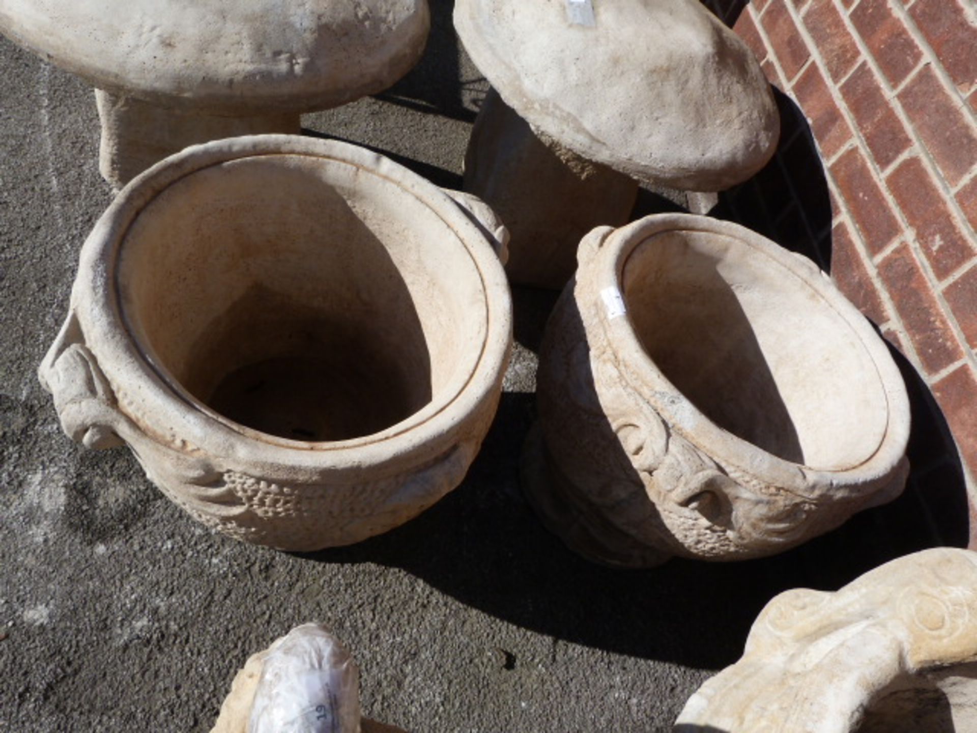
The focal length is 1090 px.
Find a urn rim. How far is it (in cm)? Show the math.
Position in the image: (243, 440)
Endpoints: (75, 295), (505, 358)
Size in the image = √((505 − 75)² + (358 − 295)²) = 435 px
True size ≈ 37.0 cm
Distance from the camera = focal length × true size / size in the image = 1090 × 37.0 / 435 = 92.7 cm
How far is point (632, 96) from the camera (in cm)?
119.0
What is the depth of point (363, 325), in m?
1.222
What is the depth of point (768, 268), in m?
1.180
